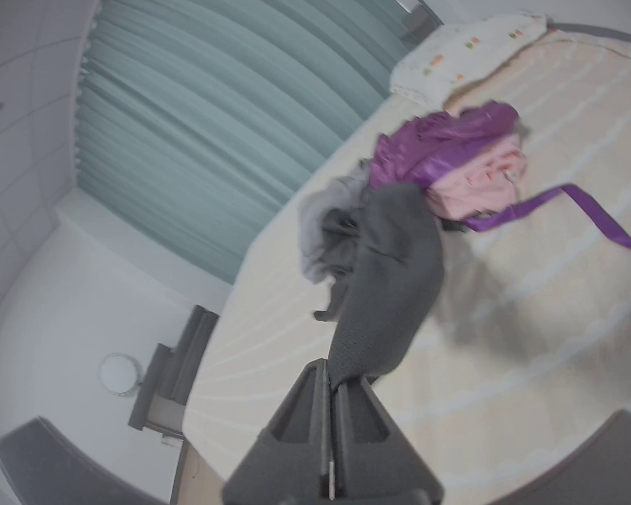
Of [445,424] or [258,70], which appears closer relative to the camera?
[445,424]

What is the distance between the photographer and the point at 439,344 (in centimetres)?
19.9

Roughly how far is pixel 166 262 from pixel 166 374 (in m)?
1.376

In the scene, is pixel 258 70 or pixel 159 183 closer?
pixel 258 70

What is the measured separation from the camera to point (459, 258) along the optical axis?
0.232 metres

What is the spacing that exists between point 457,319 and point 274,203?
179.8cm

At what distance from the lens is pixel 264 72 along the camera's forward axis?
1090mm

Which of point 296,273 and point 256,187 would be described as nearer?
point 296,273

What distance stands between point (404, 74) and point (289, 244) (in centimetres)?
81.5

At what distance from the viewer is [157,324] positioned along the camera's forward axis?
7.422 feet

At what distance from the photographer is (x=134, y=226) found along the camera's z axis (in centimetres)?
225.6

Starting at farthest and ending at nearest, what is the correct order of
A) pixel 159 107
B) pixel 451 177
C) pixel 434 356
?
pixel 159 107
pixel 451 177
pixel 434 356

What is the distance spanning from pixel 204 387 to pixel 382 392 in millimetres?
960

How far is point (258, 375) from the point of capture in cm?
48.7

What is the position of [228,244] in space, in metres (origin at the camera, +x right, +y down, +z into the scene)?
(-0.985, -0.092, 2.298)

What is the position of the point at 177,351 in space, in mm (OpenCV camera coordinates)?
(-1594, 1133, 2032)

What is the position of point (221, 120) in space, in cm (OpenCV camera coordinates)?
(-70.5, -97.5, 133.6)

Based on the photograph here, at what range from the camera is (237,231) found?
7.008 feet

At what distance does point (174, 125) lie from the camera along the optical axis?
53.39 inches

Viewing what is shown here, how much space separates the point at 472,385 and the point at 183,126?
2.054 m

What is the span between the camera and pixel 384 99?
1.149m

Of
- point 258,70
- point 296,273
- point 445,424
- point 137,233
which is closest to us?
point 445,424

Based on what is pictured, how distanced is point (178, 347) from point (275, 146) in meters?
2.374
